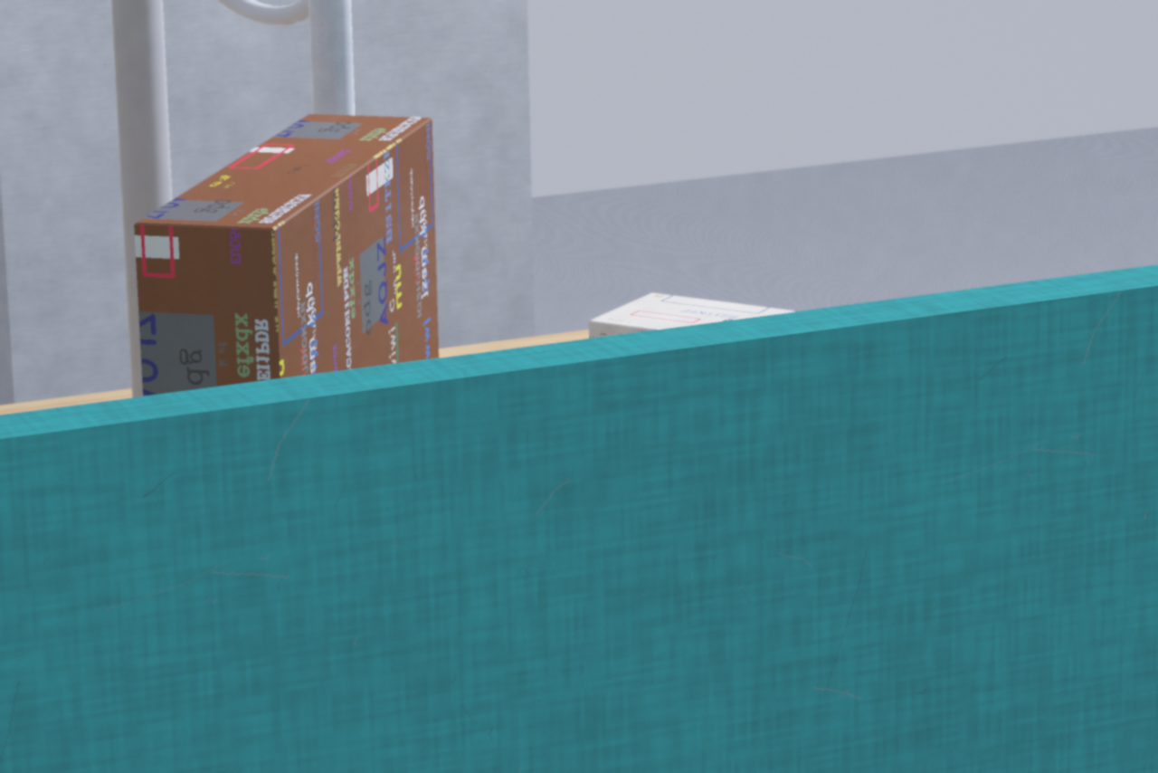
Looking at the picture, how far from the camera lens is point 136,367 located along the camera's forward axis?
2028 mm

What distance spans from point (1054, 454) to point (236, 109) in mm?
3016

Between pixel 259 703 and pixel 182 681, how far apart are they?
21 millimetres

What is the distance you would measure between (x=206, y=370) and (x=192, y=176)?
8.232ft

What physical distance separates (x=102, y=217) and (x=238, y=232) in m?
2.505

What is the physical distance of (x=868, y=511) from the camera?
3.112 ft

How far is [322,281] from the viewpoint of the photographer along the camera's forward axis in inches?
58.23

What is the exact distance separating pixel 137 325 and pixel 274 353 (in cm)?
60.2

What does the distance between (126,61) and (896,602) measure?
1.097 meters

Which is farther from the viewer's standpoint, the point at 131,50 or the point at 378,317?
the point at 131,50

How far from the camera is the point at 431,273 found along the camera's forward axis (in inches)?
64.22

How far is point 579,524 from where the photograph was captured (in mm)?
915

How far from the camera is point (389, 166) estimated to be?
61.47 inches

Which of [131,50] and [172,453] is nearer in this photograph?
[172,453]

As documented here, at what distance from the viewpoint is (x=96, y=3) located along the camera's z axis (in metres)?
3.835

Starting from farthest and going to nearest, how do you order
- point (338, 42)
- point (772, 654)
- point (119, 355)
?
point (119, 355)
point (338, 42)
point (772, 654)

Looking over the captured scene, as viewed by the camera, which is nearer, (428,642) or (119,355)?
(428,642)

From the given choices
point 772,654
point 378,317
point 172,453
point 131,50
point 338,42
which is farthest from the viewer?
point 131,50

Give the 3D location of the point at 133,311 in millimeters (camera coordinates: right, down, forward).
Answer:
(-246, -41, 2019)

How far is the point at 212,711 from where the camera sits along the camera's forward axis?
0.887m

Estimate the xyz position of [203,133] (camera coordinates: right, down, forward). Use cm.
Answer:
(-40.3, -27.1, 391.8)

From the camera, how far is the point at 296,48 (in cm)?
393.7

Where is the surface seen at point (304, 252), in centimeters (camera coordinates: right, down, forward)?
(-10.9, -5.3, 145.4)
